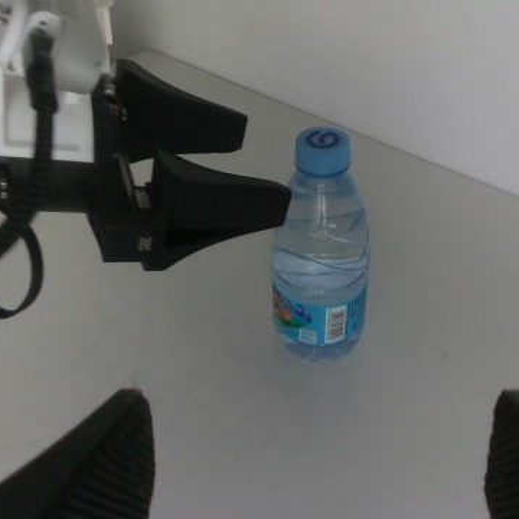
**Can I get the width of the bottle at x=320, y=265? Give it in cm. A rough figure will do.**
Just about 6 cm.

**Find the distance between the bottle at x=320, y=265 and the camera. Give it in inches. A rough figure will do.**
15 in or so.

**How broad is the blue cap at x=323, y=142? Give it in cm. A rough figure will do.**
Best guess: 3 cm.

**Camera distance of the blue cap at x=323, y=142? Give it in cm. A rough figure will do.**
Somewhere near 37 cm.

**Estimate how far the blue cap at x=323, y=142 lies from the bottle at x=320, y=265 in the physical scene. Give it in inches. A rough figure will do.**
Roughly 3 in.

